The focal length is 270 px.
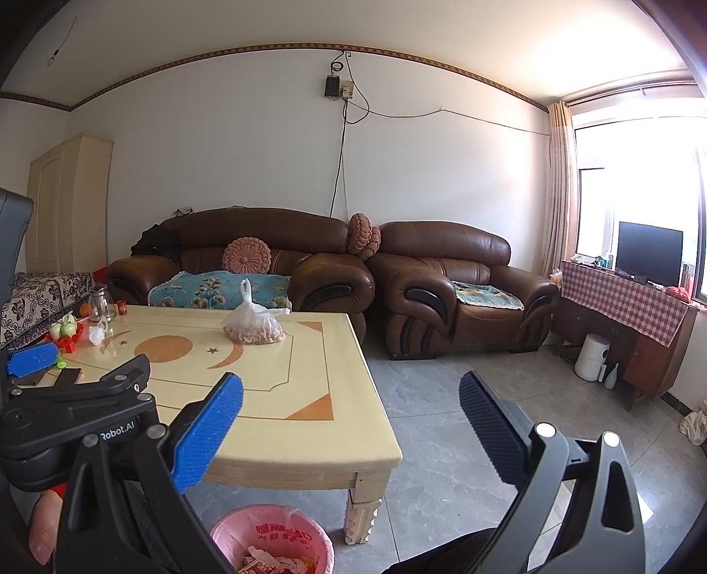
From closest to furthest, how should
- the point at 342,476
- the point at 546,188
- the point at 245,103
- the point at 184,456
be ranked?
the point at 184,456 < the point at 342,476 < the point at 245,103 < the point at 546,188

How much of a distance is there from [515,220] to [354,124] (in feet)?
6.321

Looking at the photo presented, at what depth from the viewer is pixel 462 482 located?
78.2 centimetres

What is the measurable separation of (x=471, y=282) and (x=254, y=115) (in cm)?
243.9

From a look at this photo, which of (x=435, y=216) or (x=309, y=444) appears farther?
(x=435, y=216)

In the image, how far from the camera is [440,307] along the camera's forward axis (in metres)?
1.650

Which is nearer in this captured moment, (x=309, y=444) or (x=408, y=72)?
(x=309, y=444)

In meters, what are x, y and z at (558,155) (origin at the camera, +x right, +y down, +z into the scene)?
(2.401, -1.647, 2.111)

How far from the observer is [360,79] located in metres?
1.955

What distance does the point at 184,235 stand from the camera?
6.215 ft

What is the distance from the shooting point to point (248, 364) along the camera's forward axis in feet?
2.301

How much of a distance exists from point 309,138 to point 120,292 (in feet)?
6.471

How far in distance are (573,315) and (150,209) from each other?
12.866 feet

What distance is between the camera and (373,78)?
77.16 inches

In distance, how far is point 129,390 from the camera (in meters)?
0.091

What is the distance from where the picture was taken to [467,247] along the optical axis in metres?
2.205

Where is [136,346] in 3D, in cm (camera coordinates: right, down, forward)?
(-70.2, 16.1, 67.7)

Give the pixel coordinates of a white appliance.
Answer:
(592, 357)
